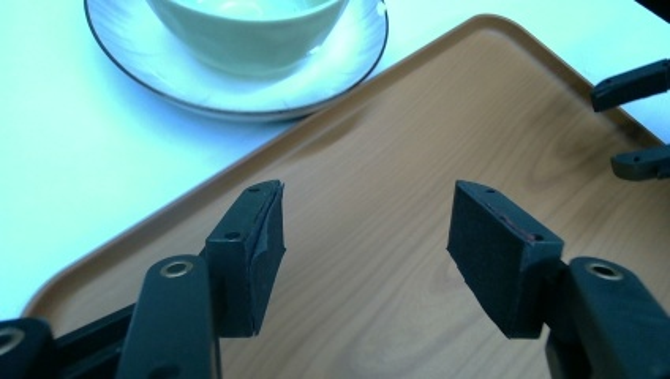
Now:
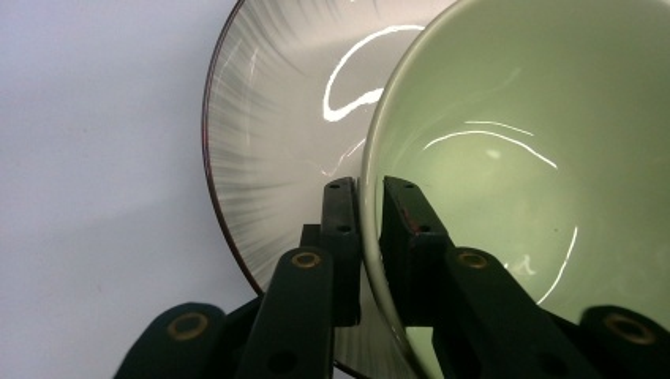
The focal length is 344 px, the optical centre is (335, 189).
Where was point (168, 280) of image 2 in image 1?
[88, 121]
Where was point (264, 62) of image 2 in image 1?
out of view
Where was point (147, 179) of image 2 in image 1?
[66, 73]
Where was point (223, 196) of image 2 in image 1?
[104, 42]
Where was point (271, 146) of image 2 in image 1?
[139, 36]
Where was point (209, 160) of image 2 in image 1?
[92, 25]
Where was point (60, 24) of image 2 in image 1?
out of view
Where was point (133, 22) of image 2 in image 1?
out of view
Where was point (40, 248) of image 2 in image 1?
out of view
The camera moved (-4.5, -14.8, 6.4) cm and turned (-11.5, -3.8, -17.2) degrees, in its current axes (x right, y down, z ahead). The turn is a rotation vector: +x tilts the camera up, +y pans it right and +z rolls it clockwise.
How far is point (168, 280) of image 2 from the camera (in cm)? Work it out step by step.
Same point in image 1: (88, 121)
Lens distortion: small
Without the rotation = (88, 121) rotated by (11.5, 3.8, 17.2) degrees = (144, -21)
Parallax in y = -21 - 280 = -301 px
Pixels from centre = -21 - 189 = -210 px
Depth = (focal length * move down - pixels from centre * move ahead) / parallax = (344 * (-14.8) - (-210) * 6.4) / (-301) = (-5091.2 - (-1344)) / (-301) = -3747.2 / (-301) = 12.4 cm
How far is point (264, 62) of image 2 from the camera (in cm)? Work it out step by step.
Same point in image 1: out of view, so can't triangulate
Estimated depth: about 12.6 cm
